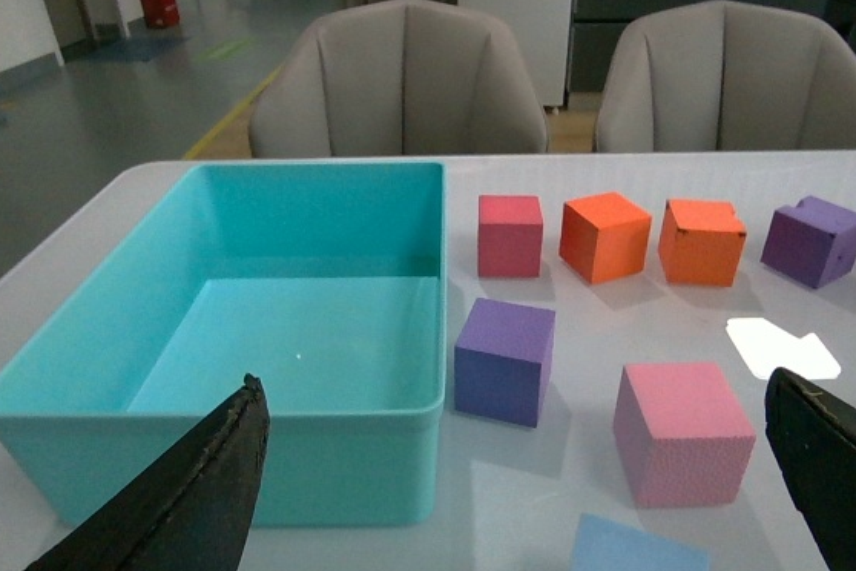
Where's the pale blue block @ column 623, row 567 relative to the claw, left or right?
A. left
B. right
B
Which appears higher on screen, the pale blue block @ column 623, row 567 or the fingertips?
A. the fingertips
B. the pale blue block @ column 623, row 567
A
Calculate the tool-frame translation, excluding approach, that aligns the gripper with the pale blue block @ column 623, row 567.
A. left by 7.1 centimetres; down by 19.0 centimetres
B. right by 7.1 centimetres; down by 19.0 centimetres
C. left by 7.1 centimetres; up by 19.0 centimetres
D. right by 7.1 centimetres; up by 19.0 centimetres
B
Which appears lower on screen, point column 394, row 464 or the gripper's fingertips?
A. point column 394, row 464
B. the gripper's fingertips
A
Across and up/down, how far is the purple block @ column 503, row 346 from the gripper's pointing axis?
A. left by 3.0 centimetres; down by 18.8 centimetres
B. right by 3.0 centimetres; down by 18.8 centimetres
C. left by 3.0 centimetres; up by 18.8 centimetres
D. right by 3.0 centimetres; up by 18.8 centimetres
B
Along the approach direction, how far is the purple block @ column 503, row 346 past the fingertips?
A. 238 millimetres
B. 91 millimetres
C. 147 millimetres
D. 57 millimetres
A
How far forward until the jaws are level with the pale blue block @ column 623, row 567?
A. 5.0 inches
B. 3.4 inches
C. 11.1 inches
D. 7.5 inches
B
